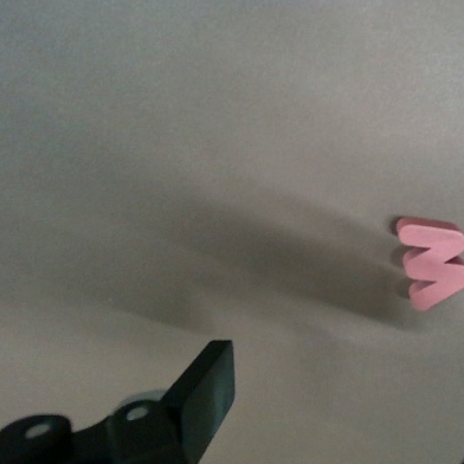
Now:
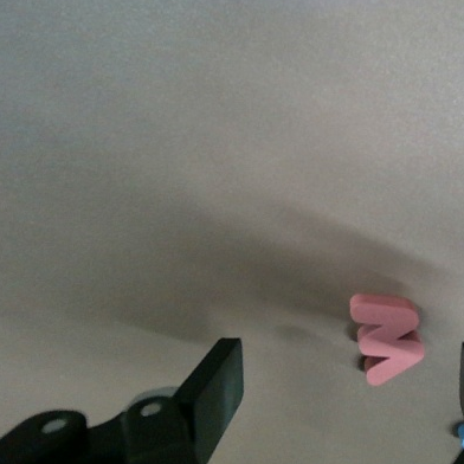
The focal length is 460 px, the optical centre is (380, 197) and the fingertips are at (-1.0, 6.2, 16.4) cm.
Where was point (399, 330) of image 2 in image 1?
[446, 254]
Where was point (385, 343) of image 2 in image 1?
[433, 266]
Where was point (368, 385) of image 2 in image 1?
[413, 311]
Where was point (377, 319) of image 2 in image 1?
[425, 241]
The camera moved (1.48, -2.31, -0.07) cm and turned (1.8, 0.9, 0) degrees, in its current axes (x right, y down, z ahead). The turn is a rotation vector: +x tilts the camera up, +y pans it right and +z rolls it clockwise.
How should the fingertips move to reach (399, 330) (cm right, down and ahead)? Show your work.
Match in image 1: (446, 254)
Lens distortion: small
With the camera's turn undone = (446, 254) rotated by (-1.8, -0.9, 0) degrees = (439, 269)
Disparity in y = 269 - 330 = -61 px
Pixels from centre = 269 - 197 = 72 px
Depth = (focal length * move down - pixels from centre * move ahead) / disparity = (460 * (-2.31) - 72 * (-0.07)) / (-61) = (-1062.6 - (-5.04)) / (-61) = -1057.56 / (-61) = 17.3 cm
Right of the camera = (x - centre x) * depth / focal length = (399 - 380) * 17.3 / 460 = 0.7 cm
Down from the camera = (y - centre y) * depth / focal length = (330 - 197) * 17.3 / 460 = 5.0 cm
Offset = (right, down, depth) - fingertips = (0.7, 5.0, 17.3) - (-1.0, 6.2, 16.4) = (1.7, -1.2, 0.9) cm
Would the fingertips close on that exact spot? maybe
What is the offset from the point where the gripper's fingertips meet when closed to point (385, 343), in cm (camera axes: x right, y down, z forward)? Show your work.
Match in image 1: (433, 266)
Lens distortion: small
With the camera's turn undone = (433, 266) rotated by (-1.8, -0.9, 0) degrees = (426, 281)
Disparity in y = 281 - 343 = -62 px
Pixels from centre = 281 - 197 = 84 px
Depth = (focal length * move down - pixels from centre * move ahead) / disparity = (460 * (-2.31) - 84 * (-0.07)) / (-62) = (-1062.6 - (-5.88)) / (-62) = -1056.72 / (-62) = 17.0 cm
Right of the camera = (x - centre x) * depth / focal length = (385 - 380) * 17.0 / 460 = 0.2 cm
Down from the camera = (y - centre y) * depth / focal length = (343 - 197) * 17.0 / 460 = 5.4 cm
Offset = (right, down, depth) - fingertips = (0.2, 5.4, 17.0) - (-1.0, 6.2, 16.4) = (1.2, -0.8, 0.6) cm
Would the fingertips close on that exact spot? maybe
